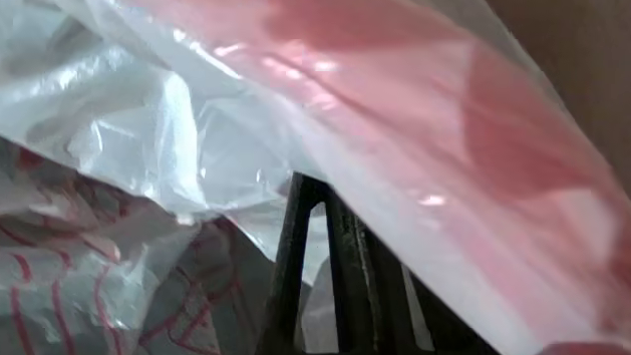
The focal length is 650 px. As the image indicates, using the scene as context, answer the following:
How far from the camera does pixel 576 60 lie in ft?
1.04

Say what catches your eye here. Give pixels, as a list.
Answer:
- pink band [422,76]

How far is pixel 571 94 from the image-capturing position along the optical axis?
324mm

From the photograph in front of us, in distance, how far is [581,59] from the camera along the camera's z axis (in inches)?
12.52

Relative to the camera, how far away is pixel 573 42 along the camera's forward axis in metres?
0.32

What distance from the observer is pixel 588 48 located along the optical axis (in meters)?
0.32
